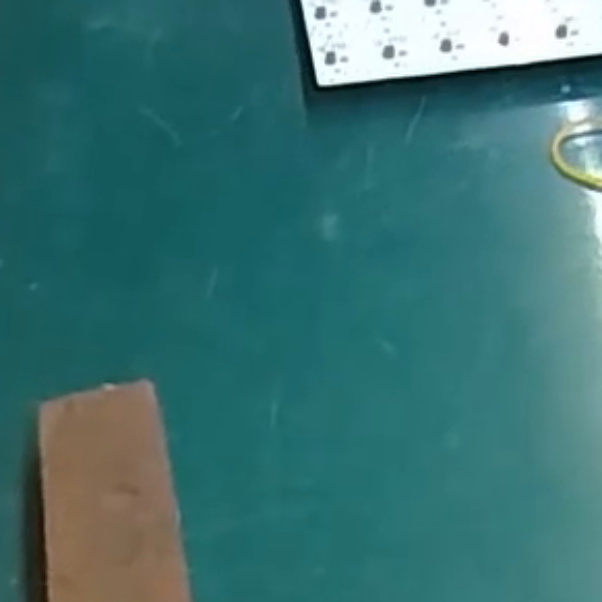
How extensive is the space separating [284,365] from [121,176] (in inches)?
3.97

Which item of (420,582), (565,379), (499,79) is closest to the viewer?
(420,582)

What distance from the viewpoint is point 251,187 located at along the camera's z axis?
1.343ft

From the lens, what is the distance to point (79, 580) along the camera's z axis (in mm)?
288

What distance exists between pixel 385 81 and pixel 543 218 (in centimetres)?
8.2

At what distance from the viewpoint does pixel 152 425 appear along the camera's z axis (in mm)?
320

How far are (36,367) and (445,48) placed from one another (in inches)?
7.24

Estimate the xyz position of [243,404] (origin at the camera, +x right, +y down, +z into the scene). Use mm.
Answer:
(-16, 29, 349)

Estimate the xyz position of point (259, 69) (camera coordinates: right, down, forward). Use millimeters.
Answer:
(-15, -85, 448)

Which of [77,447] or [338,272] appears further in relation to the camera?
[338,272]

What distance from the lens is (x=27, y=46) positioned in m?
0.463

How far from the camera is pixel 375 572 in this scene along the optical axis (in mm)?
309

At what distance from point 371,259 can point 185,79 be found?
11.5 centimetres

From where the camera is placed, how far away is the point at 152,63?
1.498 ft

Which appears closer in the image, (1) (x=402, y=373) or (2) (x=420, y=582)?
(2) (x=420, y=582)

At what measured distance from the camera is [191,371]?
35.9 cm

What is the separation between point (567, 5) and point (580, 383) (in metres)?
0.171

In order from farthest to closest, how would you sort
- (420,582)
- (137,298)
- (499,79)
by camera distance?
(499,79) > (137,298) > (420,582)

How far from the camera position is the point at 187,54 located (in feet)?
1.502

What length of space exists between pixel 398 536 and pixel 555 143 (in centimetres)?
16.2

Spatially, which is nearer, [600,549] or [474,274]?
[600,549]

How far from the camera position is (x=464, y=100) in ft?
1.408

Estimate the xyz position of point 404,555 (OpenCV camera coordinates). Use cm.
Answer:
(2.6, 6.5, 31.1)
